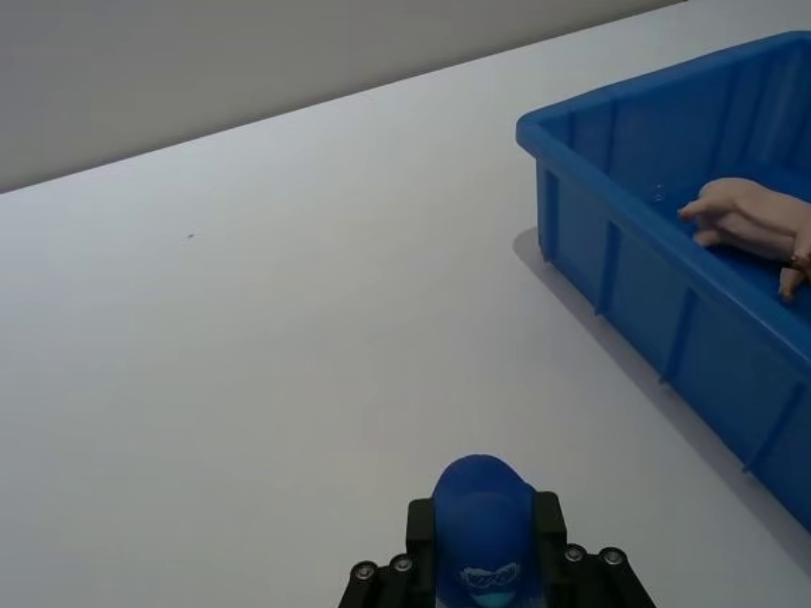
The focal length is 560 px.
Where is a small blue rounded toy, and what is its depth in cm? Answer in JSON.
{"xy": [481, 542], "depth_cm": 15.1}
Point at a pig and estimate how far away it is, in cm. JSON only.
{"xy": [783, 225], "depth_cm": 24.6}
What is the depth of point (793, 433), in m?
0.17
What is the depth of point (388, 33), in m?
0.43
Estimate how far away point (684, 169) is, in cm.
29.9
